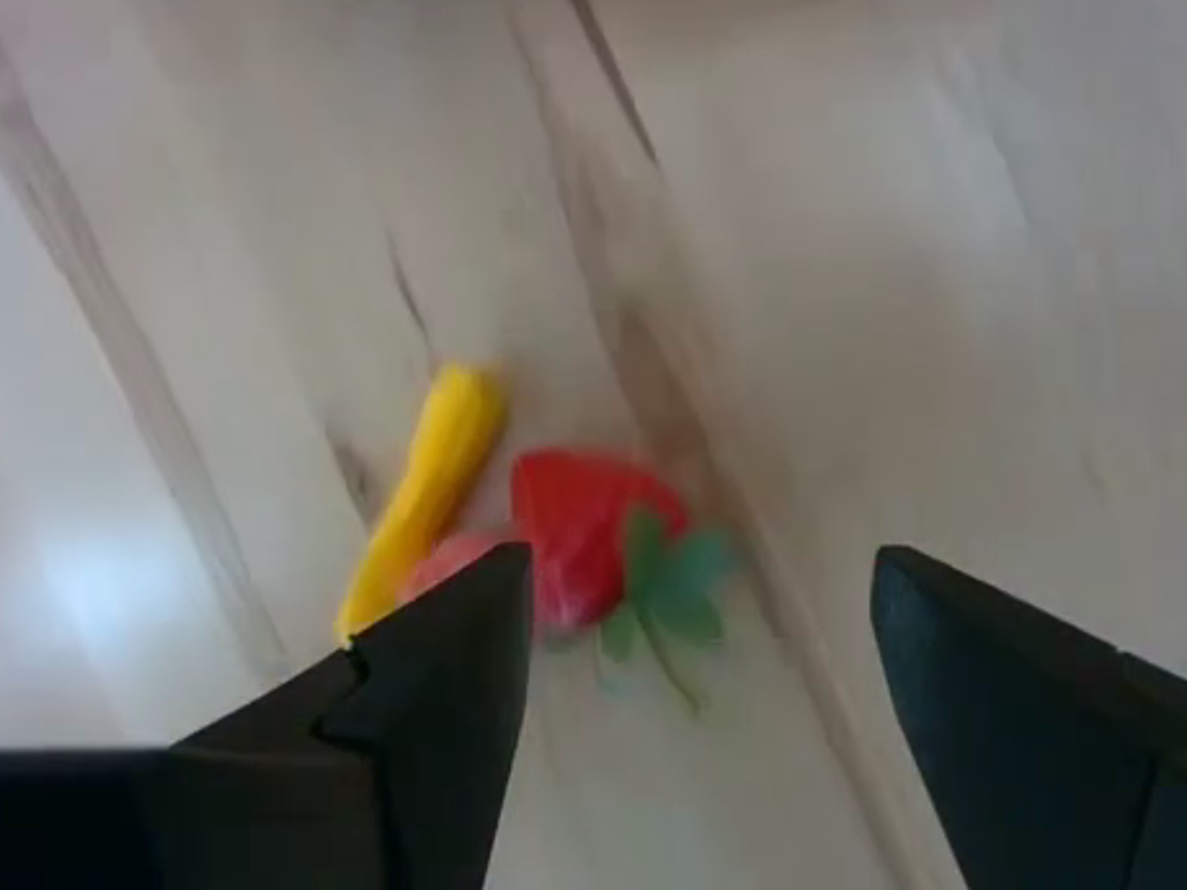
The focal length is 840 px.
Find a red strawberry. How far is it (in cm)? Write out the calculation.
Position in the image: (579, 488)
Edges: (586, 454), (619, 600)
Apparent size = sqrt((619 - 586)**2 + (600 - 454)**2) = 150 px
Physical size ~ 2.8 cm
Depth = focal length * physical size / apparent size = 840 * 2.8 / 150 = 15.7 cm
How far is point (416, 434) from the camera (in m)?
0.163
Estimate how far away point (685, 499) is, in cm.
15.9
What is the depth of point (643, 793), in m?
0.172
